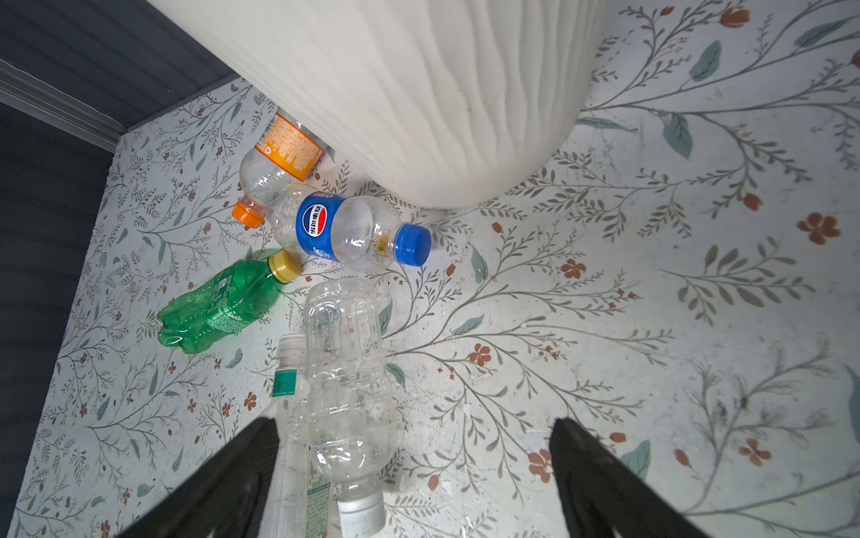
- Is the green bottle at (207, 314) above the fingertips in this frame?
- Yes.
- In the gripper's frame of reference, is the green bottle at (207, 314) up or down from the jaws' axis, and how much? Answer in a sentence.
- The up/down offset of the green bottle at (207, 314) from the tool axis, in the gripper frame, is 9.0 cm down.
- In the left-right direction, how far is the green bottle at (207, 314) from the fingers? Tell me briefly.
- 20.2 cm left, approximately.
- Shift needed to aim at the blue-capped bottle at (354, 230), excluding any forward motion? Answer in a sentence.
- The move is 4.6 cm left and 0.1 cm up.
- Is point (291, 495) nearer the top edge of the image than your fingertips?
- No.
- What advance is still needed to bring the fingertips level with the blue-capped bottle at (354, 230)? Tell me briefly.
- Roughly 16.3 cm.
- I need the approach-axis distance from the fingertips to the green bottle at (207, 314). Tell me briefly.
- About 18.6 cm, forward only.
